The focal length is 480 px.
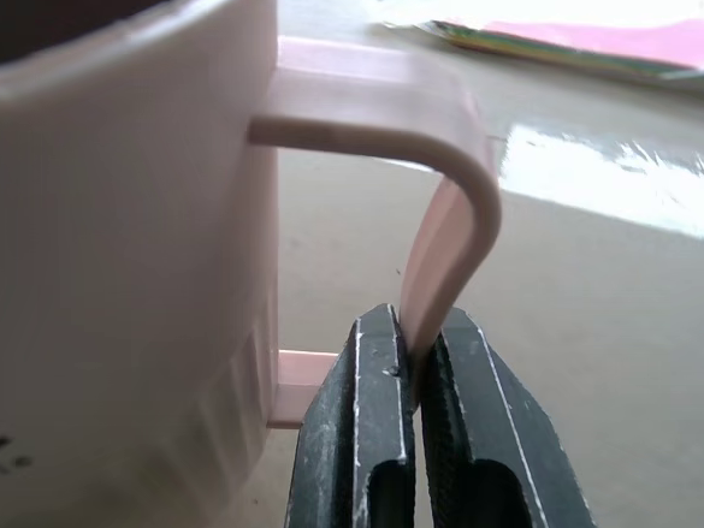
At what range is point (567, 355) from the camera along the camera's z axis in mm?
144

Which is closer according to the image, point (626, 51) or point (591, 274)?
point (591, 274)

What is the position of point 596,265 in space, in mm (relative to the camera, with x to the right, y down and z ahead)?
(87, 0, 167)

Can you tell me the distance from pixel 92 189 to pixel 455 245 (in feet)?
0.16

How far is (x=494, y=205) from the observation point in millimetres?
62

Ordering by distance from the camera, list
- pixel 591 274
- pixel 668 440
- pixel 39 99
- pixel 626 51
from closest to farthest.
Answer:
1. pixel 39 99
2. pixel 668 440
3. pixel 591 274
4. pixel 626 51

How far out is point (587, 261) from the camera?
6.60 inches

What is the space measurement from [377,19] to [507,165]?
14.1 centimetres

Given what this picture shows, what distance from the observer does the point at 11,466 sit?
0.07 m

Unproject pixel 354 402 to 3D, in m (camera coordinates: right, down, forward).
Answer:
(0.000, 0.019, 0.065)

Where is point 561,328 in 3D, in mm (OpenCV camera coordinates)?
(66, 21, 150)

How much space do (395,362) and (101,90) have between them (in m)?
0.05

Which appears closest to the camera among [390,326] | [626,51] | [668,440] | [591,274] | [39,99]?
[39,99]

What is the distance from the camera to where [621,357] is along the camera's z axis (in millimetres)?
143

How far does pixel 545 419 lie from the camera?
6.5 cm

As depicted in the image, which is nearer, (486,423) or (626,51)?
(486,423)

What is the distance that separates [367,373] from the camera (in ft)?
0.23

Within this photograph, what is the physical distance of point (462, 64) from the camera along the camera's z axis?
0.26m

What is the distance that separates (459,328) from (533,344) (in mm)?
79

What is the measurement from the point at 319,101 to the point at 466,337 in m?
0.04

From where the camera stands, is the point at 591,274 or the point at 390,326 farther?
the point at 591,274

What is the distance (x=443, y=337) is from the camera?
7.6 cm

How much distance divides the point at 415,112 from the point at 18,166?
47 millimetres
